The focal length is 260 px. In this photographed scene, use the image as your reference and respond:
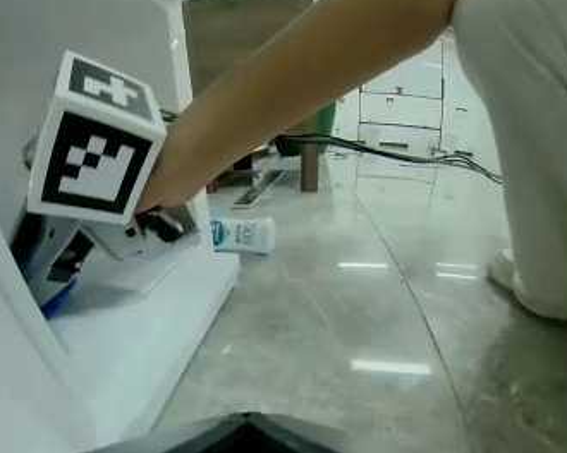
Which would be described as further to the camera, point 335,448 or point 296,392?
point 296,392

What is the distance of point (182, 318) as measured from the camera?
0.237 metres

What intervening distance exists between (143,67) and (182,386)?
35.5 cm

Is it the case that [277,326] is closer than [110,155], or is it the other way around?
[110,155]

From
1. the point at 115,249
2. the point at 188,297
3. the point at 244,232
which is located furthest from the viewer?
the point at 244,232

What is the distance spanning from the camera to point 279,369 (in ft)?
0.762

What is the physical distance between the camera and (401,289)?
1.239ft

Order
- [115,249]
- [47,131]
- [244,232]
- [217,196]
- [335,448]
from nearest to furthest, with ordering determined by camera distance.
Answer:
[335,448] → [47,131] → [115,249] → [244,232] → [217,196]

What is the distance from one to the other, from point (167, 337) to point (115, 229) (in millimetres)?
116

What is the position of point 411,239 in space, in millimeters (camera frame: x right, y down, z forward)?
(280, 20, 560)

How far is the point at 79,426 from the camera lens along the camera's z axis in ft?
0.313

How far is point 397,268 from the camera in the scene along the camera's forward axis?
0.439m

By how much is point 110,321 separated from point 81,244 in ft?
0.294

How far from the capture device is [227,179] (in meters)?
1.373

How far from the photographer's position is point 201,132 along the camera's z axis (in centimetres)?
17.0

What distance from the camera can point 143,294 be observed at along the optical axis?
0.827ft

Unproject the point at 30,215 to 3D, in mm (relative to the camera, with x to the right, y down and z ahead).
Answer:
(-208, -22, 159)

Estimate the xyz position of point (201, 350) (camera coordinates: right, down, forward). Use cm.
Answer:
(-8.8, 13.6, 25.2)

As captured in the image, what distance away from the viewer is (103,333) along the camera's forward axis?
18.3 cm

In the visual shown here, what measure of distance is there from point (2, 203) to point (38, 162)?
0.631 feet

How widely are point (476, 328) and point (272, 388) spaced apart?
0.276m

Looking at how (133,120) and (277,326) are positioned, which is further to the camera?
(277,326)

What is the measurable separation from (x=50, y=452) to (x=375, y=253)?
1.710ft
